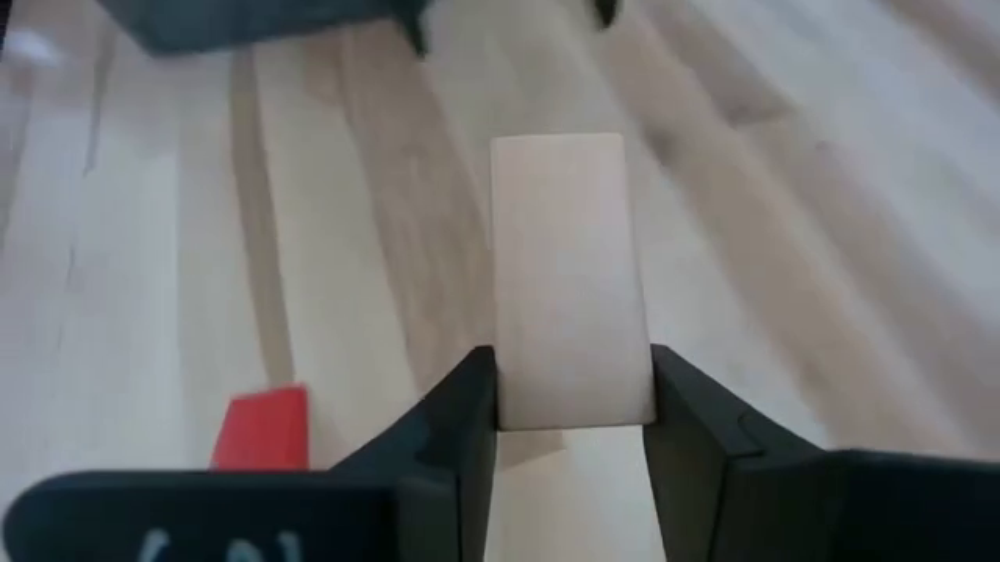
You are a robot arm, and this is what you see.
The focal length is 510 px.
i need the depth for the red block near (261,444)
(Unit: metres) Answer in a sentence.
The red block near (261,444) appears at a camera distance of 0.177 metres.
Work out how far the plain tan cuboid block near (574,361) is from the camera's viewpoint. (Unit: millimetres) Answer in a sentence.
The distance between the lens and the plain tan cuboid block near (574,361) is 92 millimetres.
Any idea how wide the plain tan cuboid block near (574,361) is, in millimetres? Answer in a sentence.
The estimated width of the plain tan cuboid block near (574,361) is 27 millimetres.
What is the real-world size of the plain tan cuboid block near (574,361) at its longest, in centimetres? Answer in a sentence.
At its longest, the plain tan cuboid block near (574,361) measures roughly 5.8 centimetres.
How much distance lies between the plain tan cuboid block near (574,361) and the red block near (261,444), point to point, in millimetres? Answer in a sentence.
The estimated distance from the red block near (261,444) to the plain tan cuboid block near (574,361) is 136 millimetres.
